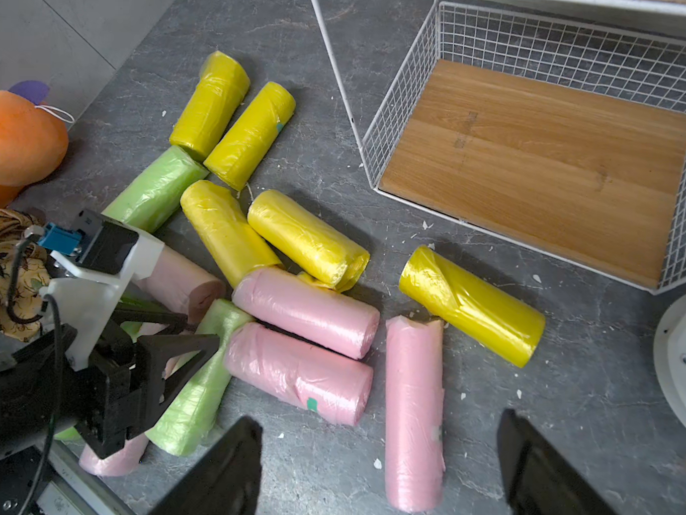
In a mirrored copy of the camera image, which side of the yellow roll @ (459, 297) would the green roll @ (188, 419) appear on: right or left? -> right
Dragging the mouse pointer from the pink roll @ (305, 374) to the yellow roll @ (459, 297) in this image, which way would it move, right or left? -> right
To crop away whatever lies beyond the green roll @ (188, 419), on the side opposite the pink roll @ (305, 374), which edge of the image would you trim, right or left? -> left
